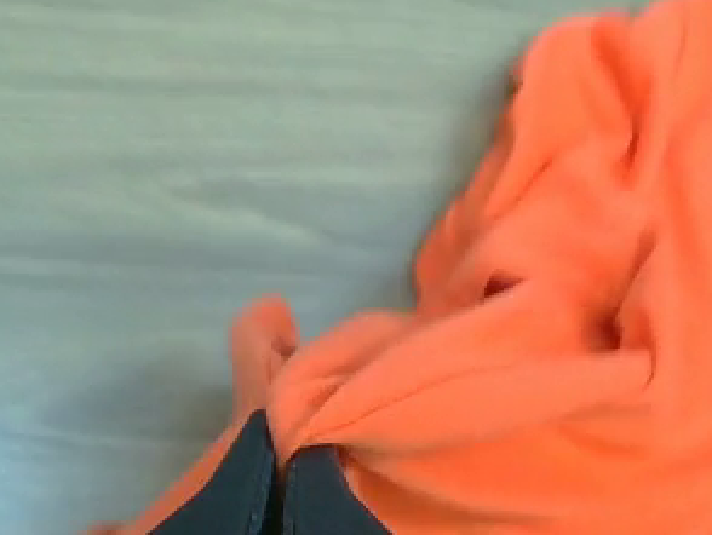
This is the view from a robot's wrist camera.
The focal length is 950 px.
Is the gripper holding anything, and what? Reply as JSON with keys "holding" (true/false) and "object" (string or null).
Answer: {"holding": true, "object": "orange fabric"}
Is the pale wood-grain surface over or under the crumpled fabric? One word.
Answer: under
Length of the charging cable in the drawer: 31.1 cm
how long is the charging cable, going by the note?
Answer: 31.1 cm
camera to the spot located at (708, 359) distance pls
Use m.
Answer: Approx. 0.342 m
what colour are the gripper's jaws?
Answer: dark grey or black
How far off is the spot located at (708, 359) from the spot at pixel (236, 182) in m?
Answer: Approx. 0.181 m
